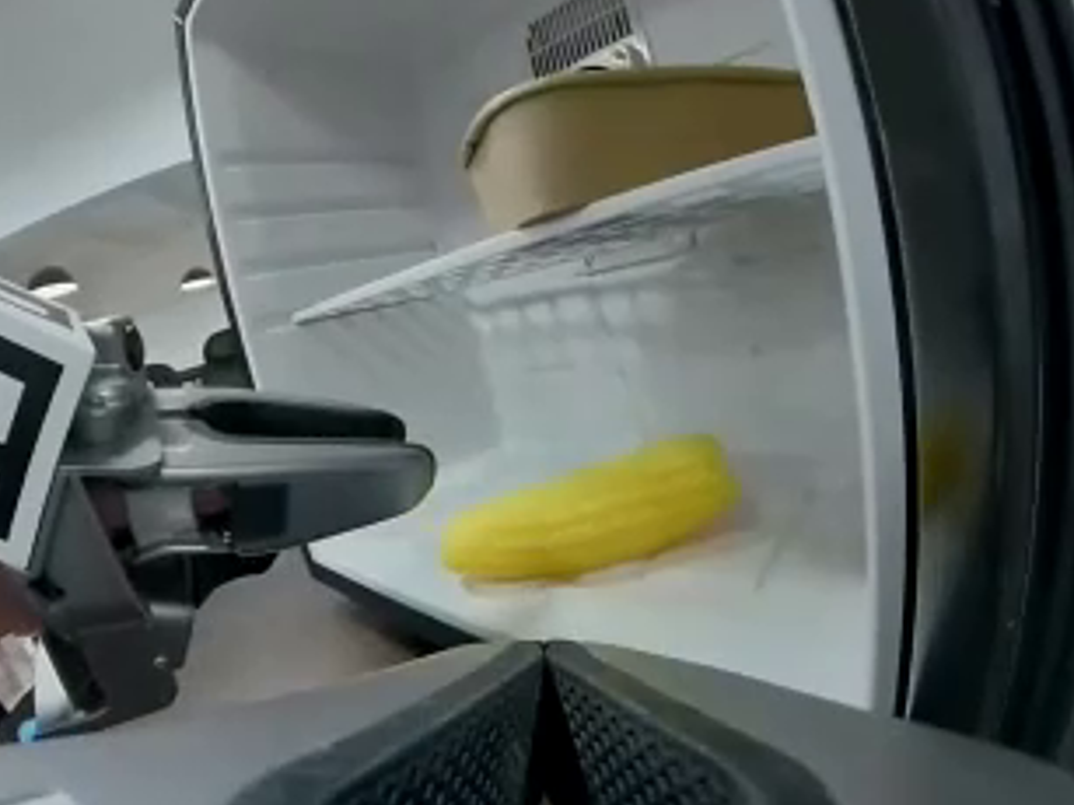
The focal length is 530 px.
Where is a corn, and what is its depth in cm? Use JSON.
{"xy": [589, 509], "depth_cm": 25.4}
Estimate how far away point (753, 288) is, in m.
0.328
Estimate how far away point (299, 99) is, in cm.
37.5
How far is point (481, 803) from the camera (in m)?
0.081
